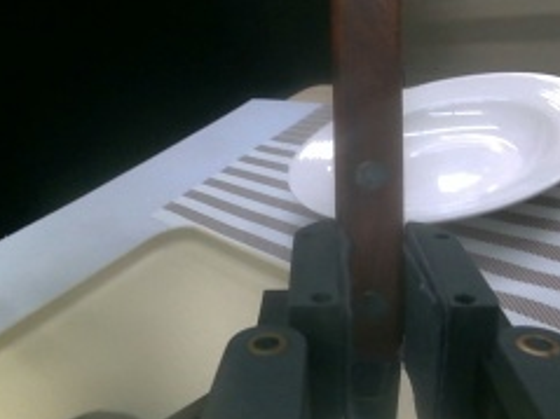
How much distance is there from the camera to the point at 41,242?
0.497 metres

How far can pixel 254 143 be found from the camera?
0.540m

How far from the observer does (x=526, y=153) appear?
33.0 centimetres

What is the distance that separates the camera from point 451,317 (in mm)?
70

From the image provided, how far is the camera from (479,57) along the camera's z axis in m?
1.493

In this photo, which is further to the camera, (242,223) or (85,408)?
(242,223)

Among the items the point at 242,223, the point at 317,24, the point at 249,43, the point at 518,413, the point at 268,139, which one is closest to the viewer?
the point at 518,413

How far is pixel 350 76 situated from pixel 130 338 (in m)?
0.268

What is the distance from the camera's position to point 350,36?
0.091m

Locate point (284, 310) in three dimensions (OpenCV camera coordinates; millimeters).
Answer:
(1, 16, 81)

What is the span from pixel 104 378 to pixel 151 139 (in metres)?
0.677

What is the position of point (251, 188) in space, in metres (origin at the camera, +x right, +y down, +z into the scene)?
(-0.023, -0.018, 0.449)

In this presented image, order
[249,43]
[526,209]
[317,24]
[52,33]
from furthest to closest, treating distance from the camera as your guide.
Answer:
[317,24]
[249,43]
[52,33]
[526,209]

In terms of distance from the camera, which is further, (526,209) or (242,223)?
(242,223)

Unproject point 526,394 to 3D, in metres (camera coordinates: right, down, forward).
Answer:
(0.029, 0.022, 0.057)

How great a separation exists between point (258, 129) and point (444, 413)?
51.6cm

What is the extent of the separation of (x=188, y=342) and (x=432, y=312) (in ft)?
0.786

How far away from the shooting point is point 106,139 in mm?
871

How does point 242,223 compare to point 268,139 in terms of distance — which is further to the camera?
point 268,139

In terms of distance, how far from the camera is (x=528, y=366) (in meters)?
0.061

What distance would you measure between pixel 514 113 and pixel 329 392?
344 millimetres

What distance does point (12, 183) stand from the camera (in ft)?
2.602

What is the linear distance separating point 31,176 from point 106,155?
0.119 m
